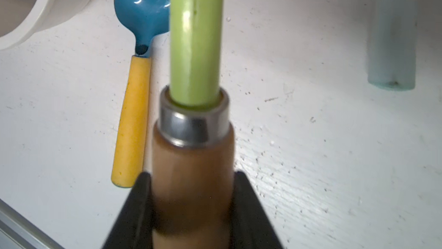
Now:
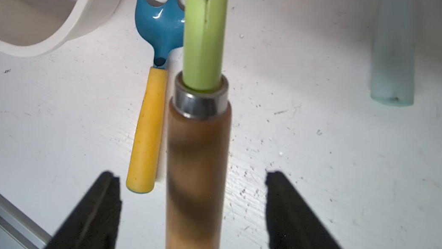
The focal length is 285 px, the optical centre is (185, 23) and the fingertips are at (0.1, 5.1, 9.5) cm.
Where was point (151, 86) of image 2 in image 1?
[133, 76]
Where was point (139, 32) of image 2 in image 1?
[119, 19]
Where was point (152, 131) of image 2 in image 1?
[136, 124]
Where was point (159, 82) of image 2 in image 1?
[142, 72]
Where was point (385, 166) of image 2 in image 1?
[383, 153]
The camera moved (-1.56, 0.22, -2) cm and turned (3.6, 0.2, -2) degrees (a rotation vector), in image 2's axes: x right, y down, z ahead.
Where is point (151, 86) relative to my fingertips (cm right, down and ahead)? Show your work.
In image 1: (133, 76)
Lens distortion: small
With the camera's turn undone = (133, 76) rotated by (-3.6, -0.2, 2) degrees = (129, 93)
Shift in x = 129 - 151 = -22 px
Pixels from centre = 129 - 185 = -56 px
Depth = (focal length * move right - pixels from centre * move ahead) / shift = (285 * (-1.56) - (-56) * (-2)) / (-22) = (-444.6 - 112) / (-22) = -556.6 / (-22) = 25.3 cm
Right of the camera: about -3.1 cm
Down from the camera: about 5.2 cm
Offset = (right, down, depth) - fingertips = (-3.1, 5.2, 25.3) - (0.1, 5.1, 9.5) = (-3.2, 0.1, 15.8) cm
Between the fingers? no
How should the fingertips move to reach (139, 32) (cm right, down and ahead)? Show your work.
In image 1: (119, 19)
Lens distortion: small
With the camera's turn undone = (119, 19) rotated by (-3.6, -0.2, 2) degrees = (118, 35)
Shift in x = 118 - 139 = -21 px
Pixels from centre = 118 - 185 = -67 px
Depth = (focal length * move right - pixels from centre * move ahead) / shift = (285 * (-1.56) - (-67) * (-2)) / (-21) = (-444.6 - 134) / (-21) = -578.6 / (-21) = 27.6 cm
Right of the camera = (x - centre x) * depth / focal length = (139 - 185) * 27.6 / 285 = -4.5 cm
Down from the camera = (y - centre y) * depth / focal length = (32 - 23) * 27.6 / 285 = 0.9 cm
Offset = (right, down, depth) - fingertips = (-4.5, 0.9, 27.6) - (0.1, 5.1, 9.5) = (-4.6, -4.2, 18.1) cm
Between the fingers? no
